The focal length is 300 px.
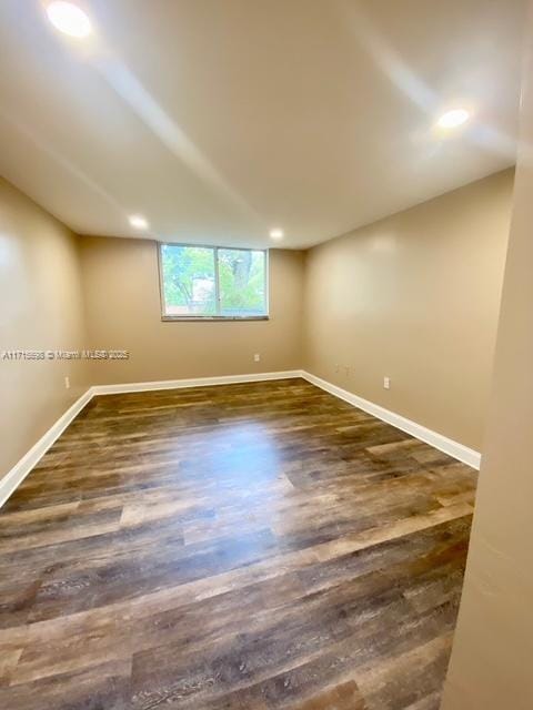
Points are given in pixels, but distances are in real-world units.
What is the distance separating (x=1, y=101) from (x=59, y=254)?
2.16 metres

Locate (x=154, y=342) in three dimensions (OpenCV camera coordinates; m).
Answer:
(-1.65, -0.19, 4.46)

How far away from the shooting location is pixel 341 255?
4027 millimetres

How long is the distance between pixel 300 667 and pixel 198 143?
2538mm

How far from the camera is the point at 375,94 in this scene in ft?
4.47

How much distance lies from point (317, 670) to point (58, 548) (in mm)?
1415

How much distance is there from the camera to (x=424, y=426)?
290 cm

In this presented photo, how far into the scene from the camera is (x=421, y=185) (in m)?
2.41

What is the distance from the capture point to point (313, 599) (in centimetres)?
135

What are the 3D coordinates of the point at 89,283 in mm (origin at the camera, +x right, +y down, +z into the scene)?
(-2392, -967, 4074)

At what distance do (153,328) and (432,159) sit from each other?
380 centimetres

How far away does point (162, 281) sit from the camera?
4.41 m

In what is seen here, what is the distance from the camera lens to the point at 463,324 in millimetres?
2488

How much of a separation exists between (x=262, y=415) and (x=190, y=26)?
313cm

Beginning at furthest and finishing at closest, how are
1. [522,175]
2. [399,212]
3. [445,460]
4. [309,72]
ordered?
[399,212] > [445,460] > [309,72] > [522,175]

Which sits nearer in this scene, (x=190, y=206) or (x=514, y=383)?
(x=514, y=383)

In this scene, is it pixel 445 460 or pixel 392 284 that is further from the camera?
pixel 392 284

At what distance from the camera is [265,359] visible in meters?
5.10

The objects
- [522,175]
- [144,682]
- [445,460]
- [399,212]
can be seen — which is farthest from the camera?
[399,212]

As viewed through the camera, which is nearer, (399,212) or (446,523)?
(446,523)

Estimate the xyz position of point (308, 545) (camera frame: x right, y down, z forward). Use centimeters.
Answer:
(23, 104, 165)

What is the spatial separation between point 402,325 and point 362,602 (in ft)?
8.03

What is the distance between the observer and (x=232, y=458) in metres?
2.56
